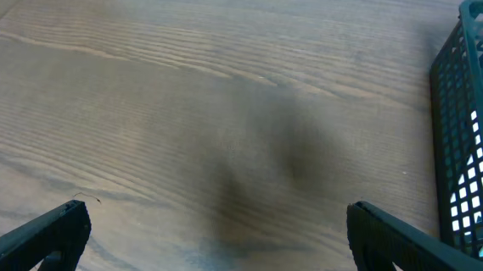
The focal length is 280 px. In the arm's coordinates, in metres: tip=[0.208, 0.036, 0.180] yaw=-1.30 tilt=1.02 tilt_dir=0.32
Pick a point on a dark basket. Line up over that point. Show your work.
Dark basket: pixel (457, 64)
Where the gripper would land: (229, 263)
Error right in the picture ≈ 0.241 m
Error up in the picture ≈ 0.176 m
Picture right, in the arm's axes = (cos(yaw), sin(yaw)) = (cos(-1.30), sin(-1.30)) = (0.267, -0.964)
Picture up, in the arm's axes = (-sin(yaw), cos(yaw)) = (0.964, 0.267)
Move = error right × picture right + error up × picture up = 0.241 × (0.267, -0.964) + 0.176 × (0.964, 0.267) = (0.234, -0.185) m
New position = tip + move = (0.208, 0.036) + (0.234, -0.185) = (0.442, -0.149) m
Length of the move = √(0.234² + (-0.185)²) = 0.298 m
Lined up to begin with (within 0.02 m)? 0.298 ≥ 0.02, so no
